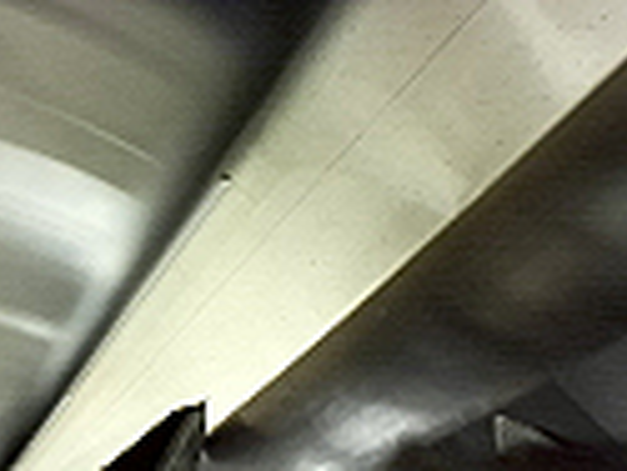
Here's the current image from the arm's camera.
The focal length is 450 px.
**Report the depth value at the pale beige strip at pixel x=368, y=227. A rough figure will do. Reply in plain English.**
The depth of the pale beige strip at pixel x=368, y=227 is 83cm.

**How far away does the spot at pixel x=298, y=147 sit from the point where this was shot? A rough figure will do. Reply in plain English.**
From where the picture was taken, the spot at pixel x=298, y=147 is about 85cm away.

